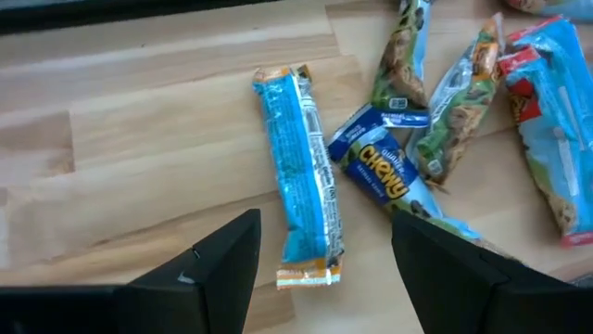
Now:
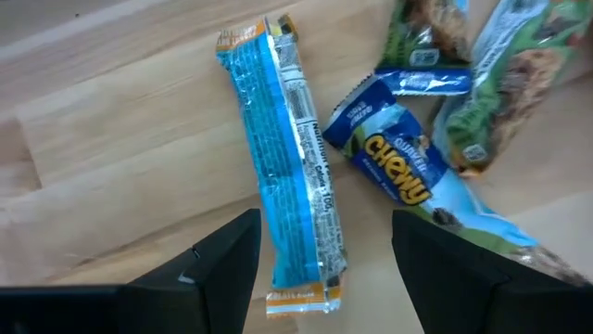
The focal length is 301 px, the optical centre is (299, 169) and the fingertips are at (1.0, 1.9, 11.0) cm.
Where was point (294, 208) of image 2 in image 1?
[307, 195]
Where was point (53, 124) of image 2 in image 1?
[101, 120]
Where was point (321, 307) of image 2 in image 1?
[325, 280]
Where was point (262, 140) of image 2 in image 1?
[284, 143]
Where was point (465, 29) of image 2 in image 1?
[423, 88]
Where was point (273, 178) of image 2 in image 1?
[290, 173]
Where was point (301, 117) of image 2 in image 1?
[314, 131]
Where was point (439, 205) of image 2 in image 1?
[414, 198]
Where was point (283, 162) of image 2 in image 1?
[298, 161]
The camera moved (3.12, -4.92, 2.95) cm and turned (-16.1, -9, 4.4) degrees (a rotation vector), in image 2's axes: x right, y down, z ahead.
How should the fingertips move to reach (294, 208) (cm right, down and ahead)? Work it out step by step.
Same point in image 1: (307, 195)
Lens distortion: small
Without the rotation = (307, 195) rotated by (16.1, 9, -4.4) degrees = (354, 107)
Shift in y = 107 − 208 = -101 px
Pixels from centre = 107 − 169 = -62 px
Depth = (focal length × move down − pixels from centre × move ahead) ÷ shift = (301 × (-4.92) − (-62) × 2.95) ÷ (-101) = (-1480.92 − (-182.9)) ÷ (-101) = -1298.02 ÷ (-101) = 12.9 cm
Right of the camera = (x − centre x) × depth ÷ focal length = (294 − 299) × 12.9 ÷ 301 = -0.2 cm
Down from the camera = (y − centre y) × depth ÷ focal length = (208 − 169) × 12.9 ÷ 301 = 1.7 cm
From the fingertips = (right, down, depth) − fingertips = (-0.2, 1.7, 12.9) − (1.0, 1.9, 11.0) = (-1.2, -0.2, 1.9) cm
Between the fingers? no
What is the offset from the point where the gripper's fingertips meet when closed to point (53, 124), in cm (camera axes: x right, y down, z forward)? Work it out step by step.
Same point in image 1: (101, 120)
Lens distortion: small
Without the rotation = (101, 120) rotated by (16.1, 9, -4.4) degrees = (144, 49)
Shift in x = 144 − 53 = 91 px
Pixels from centre = 144 − 299 = -155 px
Depth = (focal length × move right − pixels from centre × move ahead) ÷ shift = (301 × 3.12 − (-155) × 2.95) ÷ 91 = (939.12 − (-457.25)) ÷ 91 = 1396.37 ÷ 91 = 15.3 cm
Right of the camera ≈ -12.7 cm
Down from the camera ≈ -2.3 cm
From the fingertips = (right, down, depth) − fingertips = (-12.7, -2.3, 15.3) − (1.0, 1.9, 11.0) = (-13.7, -4.2, 4.3) cm
Between the fingers? no
